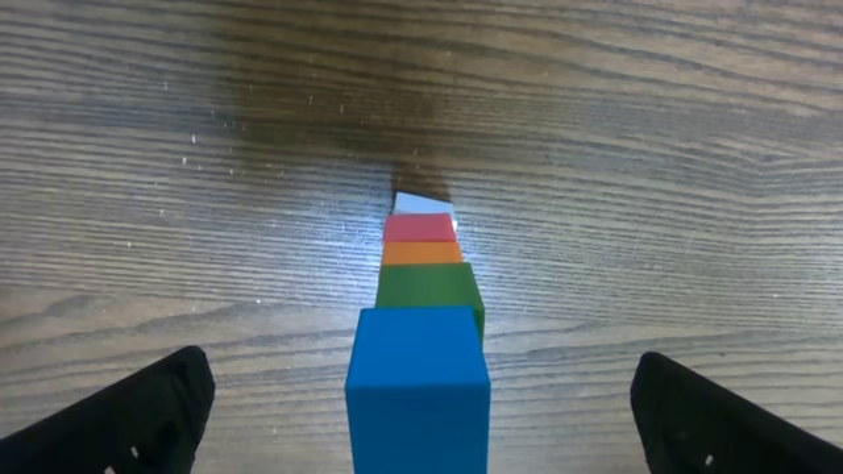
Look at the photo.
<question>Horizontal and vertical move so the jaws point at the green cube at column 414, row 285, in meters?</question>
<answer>left: 0.00m, up: 0.01m</answer>
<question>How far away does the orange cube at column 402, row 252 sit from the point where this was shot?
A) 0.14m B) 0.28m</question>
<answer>A</answer>
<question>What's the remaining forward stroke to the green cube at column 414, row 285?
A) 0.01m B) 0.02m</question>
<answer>B</answer>
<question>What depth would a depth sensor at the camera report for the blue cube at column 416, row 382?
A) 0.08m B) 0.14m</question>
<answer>A</answer>
